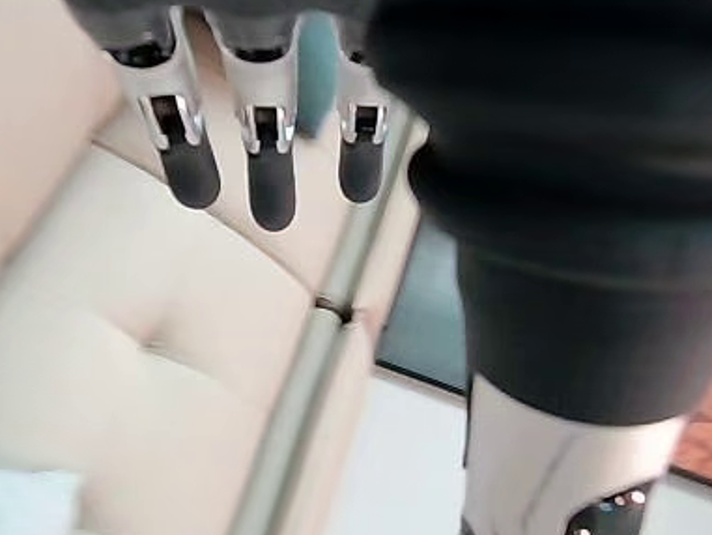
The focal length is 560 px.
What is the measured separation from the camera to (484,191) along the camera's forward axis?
2.69 inches

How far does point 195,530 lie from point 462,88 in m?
0.646

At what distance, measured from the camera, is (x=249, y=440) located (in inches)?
26.76

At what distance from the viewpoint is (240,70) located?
0.445 ft

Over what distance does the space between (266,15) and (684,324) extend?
65mm

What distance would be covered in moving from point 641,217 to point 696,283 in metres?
0.011

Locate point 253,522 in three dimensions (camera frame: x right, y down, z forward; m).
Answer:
(-0.120, 0.297, 0.630)

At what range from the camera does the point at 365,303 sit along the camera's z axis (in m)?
0.794

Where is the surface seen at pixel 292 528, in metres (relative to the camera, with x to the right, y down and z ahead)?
(-0.075, 0.303, 0.630)

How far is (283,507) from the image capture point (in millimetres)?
645

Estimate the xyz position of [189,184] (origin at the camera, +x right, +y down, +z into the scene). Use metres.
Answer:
(-0.049, -0.024, 0.171)

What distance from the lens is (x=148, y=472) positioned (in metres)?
0.566

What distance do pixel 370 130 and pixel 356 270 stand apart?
634 millimetres

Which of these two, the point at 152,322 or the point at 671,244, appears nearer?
the point at 671,244

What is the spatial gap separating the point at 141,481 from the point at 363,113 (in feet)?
1.673

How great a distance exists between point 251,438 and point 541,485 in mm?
613

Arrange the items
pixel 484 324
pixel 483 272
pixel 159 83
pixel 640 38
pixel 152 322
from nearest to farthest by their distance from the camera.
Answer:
pixel 640 38
pixel 483 272
pixel 484 324
pixel 159 83
pixel 152 322

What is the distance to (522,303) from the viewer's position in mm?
80

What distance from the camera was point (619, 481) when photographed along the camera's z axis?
0.112 metres

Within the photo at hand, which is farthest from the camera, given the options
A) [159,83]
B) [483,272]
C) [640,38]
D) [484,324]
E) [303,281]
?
[303,281]

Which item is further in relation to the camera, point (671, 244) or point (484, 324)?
point (484, 324)

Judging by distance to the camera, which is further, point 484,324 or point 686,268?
point 484,324

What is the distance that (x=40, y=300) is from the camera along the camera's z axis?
55.2 cm
